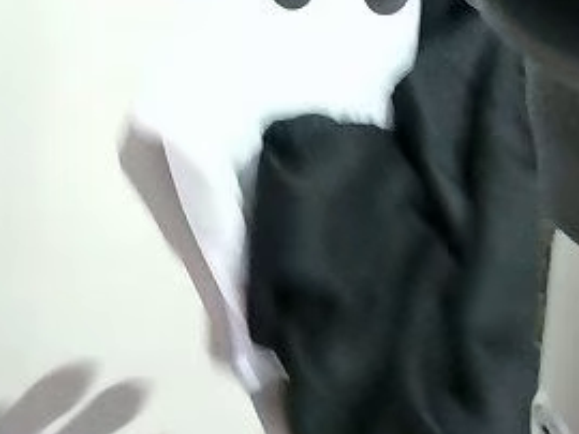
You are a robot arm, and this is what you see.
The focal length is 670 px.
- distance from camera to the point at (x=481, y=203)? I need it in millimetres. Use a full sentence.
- Relative to the camera, the point at (x=481, y=203) sits at a depth of 326 millimetres.
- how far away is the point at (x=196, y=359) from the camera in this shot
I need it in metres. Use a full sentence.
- Seen from the camera, the point at (x=196, y=359) lies at a depth of 0.302 metres.
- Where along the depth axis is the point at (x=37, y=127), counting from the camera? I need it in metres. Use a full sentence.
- From the lens, the point at (x=37, y=127) is about 0.277 metres away.
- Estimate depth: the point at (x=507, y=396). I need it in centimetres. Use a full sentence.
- From the viewpoint of this photo, the point at (x=507, y=396) is 30.7 centimetres away.
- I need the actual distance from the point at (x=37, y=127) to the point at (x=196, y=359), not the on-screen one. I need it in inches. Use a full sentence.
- The segment joining the point at (x=37, y=127) and the point at (x=196, y=359) has a length of 4.7 inches.
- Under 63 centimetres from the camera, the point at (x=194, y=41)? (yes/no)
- Yes.
